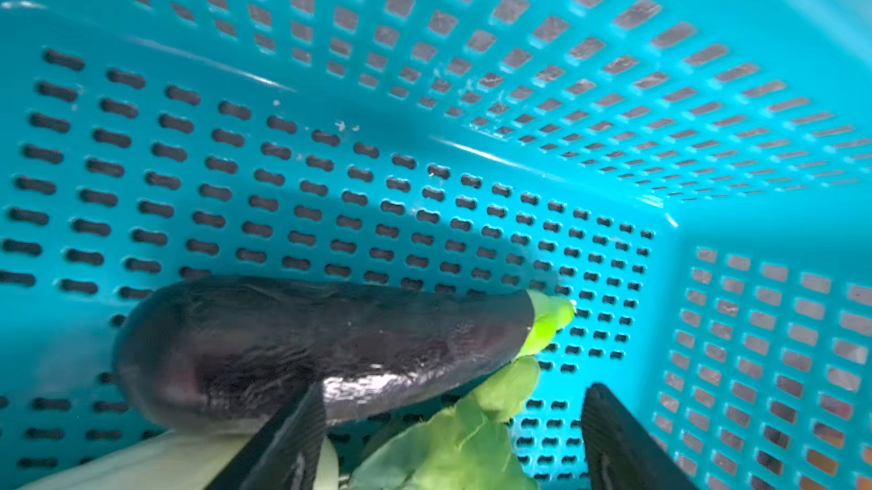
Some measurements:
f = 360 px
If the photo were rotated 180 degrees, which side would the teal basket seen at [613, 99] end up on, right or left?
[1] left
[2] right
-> [1]
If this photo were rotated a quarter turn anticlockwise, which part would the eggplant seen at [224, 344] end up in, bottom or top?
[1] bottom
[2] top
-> [1]
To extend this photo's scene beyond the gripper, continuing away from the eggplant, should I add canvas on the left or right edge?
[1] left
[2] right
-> [2]
